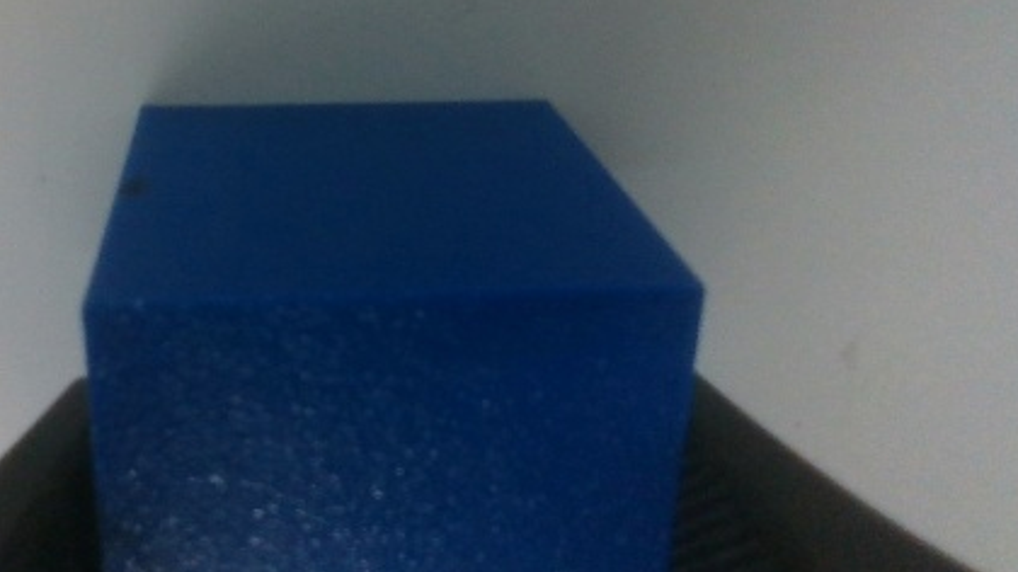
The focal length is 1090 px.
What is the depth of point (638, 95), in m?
0.139
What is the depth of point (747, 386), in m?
0.154
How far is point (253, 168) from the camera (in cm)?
11.7
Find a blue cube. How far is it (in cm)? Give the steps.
Location: (391, 311)
Edges: (90, 358), (691, 358)
Size in the image = 691 - 90 = 601 px
True size ≈ 5.2 cm
Depth = focal length * true size / size in the image = 1090 * 5.2 / 601 = 9.4 cm
